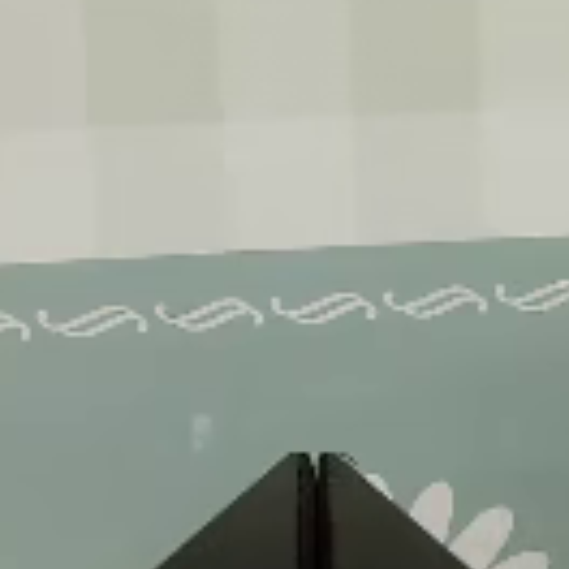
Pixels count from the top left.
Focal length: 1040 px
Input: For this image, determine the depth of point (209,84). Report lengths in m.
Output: 0.311 m
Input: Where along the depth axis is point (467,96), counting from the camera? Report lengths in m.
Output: 0.314 m
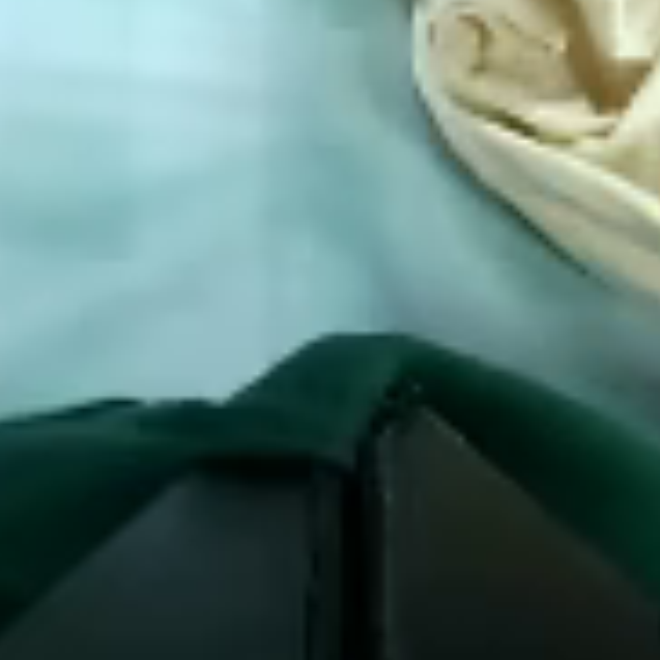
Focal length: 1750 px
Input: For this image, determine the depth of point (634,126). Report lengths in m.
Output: 0.473 m
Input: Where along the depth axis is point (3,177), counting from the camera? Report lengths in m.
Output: 0.455 m
